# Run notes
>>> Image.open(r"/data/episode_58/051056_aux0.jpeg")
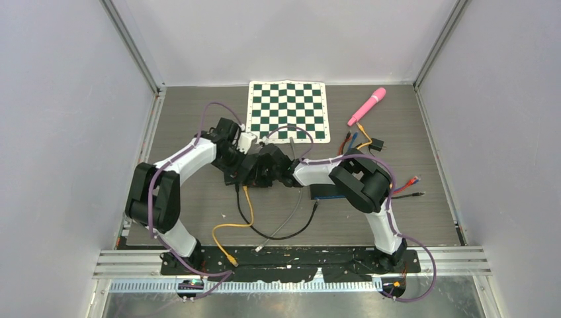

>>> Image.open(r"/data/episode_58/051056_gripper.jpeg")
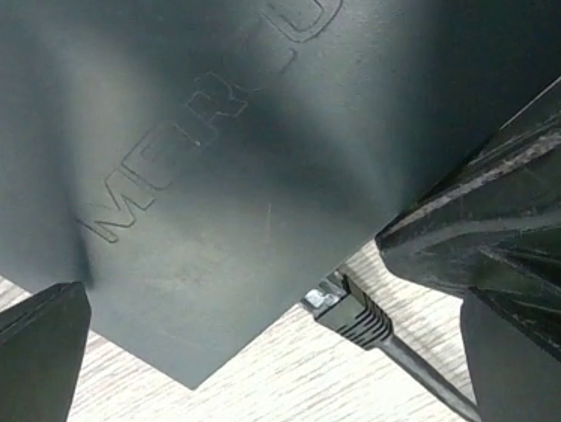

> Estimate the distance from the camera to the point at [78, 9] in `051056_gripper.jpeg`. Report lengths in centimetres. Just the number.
12.3
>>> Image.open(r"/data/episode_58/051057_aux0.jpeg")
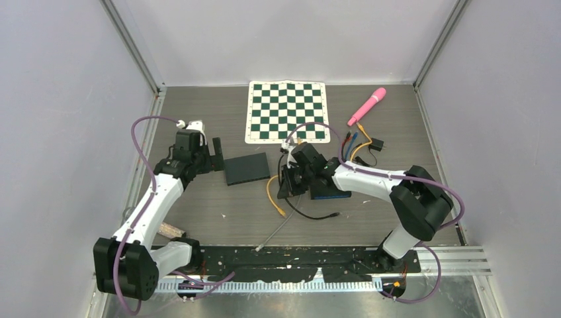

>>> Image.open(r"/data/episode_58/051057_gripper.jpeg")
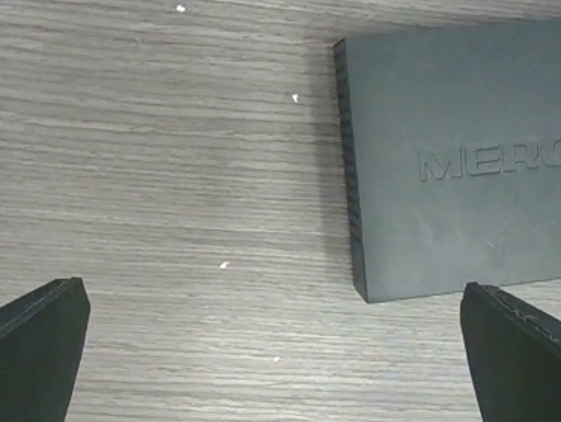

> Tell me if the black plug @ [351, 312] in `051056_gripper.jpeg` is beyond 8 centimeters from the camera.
Yes.
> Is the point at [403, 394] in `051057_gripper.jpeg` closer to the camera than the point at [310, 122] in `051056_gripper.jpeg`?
No.
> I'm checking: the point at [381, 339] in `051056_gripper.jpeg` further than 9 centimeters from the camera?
Yes.
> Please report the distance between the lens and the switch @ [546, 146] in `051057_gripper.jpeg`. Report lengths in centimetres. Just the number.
24.4
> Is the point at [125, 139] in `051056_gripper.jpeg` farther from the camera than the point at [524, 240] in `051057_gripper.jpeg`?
No.
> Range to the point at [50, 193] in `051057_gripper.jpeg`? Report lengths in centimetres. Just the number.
25.5
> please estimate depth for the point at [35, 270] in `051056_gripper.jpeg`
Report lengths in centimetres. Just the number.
15.3
